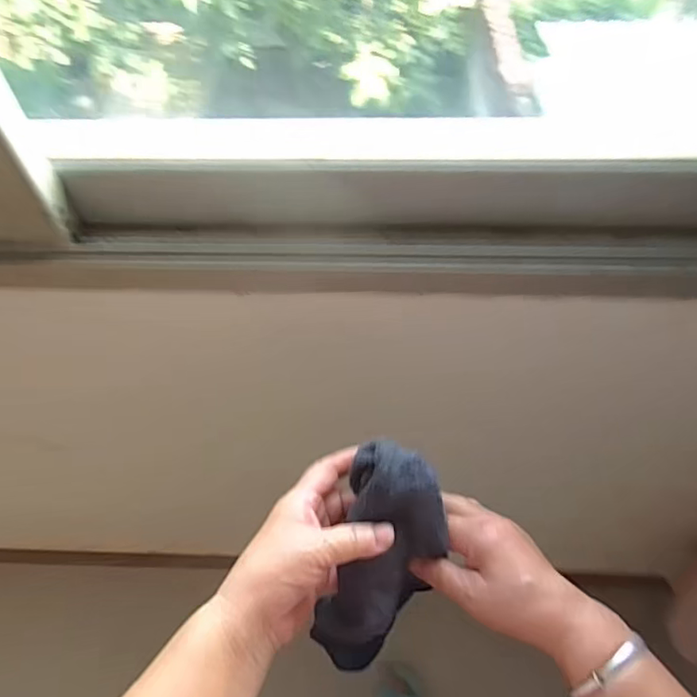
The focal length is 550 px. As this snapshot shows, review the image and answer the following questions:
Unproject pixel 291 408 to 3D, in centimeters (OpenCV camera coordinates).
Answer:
(-16.2, 16.8, 154.5)

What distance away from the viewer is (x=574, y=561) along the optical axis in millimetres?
1165

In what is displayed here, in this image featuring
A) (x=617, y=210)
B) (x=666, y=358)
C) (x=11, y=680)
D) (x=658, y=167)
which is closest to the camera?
(x=658, y=167)

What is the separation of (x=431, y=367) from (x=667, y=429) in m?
0.444

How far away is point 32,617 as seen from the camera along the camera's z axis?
1.541 metres

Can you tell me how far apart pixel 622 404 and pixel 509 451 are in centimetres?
26.4

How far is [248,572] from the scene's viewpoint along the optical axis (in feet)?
1.071

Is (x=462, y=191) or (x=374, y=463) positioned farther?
(x=462, y=191)

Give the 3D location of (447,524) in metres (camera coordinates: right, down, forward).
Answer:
(0.069, 0.121, 0.381)

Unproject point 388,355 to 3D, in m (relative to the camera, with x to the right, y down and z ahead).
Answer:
(0.087, 0.016, 1.209)

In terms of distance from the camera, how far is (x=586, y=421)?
3.279 ft

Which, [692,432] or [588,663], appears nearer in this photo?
[588,663]

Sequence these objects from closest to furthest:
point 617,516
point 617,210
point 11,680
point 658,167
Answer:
point 658,167 → point 617,210 → point 617,516 → point 11,680

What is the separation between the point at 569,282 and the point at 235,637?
76.3 centimetres

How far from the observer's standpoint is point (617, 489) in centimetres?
102.3

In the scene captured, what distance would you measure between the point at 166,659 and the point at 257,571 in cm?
6.6

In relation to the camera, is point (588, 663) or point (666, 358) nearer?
point (588, 663)

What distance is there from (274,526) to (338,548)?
4.5cm

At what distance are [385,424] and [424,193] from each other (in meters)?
0.545

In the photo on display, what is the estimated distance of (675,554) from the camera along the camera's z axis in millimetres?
991

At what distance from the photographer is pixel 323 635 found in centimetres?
38.3

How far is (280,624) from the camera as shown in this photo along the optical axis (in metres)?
0.325

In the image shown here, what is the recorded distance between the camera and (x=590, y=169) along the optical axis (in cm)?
71.7
